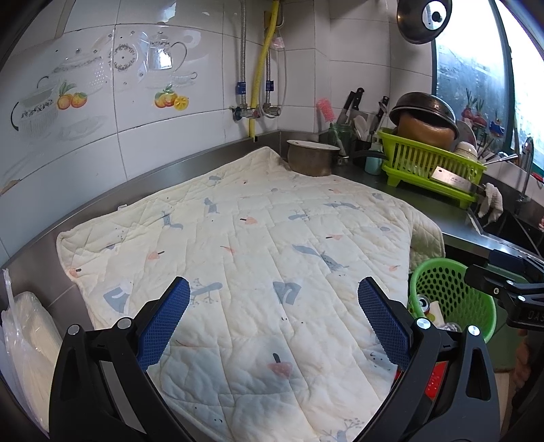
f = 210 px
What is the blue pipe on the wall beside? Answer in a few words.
The pipe is yellow, beside metal pipes.
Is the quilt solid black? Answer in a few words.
No, it's mostly cream.
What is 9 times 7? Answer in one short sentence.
Nine times seven is 63.
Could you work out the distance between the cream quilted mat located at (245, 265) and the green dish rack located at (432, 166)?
approximately 639 millimetres
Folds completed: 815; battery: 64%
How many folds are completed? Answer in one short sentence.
815 folds are completed.
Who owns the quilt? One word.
Unknown
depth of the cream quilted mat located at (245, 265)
approximately 325 millimetres
